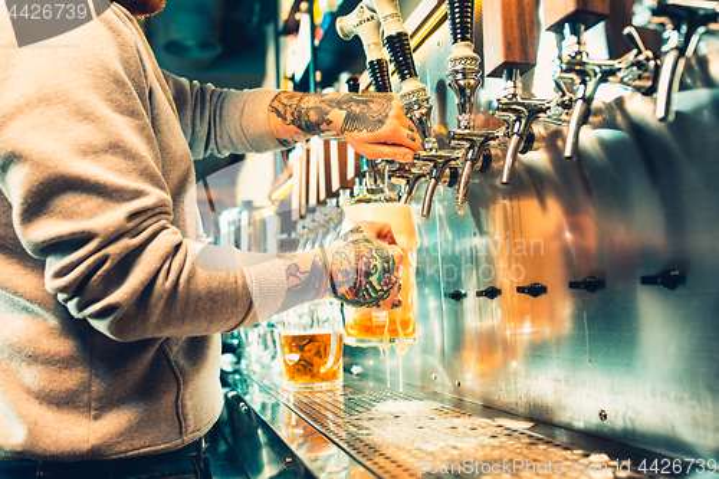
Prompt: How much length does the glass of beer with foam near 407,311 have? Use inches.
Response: Estimated 6.7 in.

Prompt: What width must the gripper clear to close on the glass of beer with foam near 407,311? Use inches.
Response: roughly 3.5 in

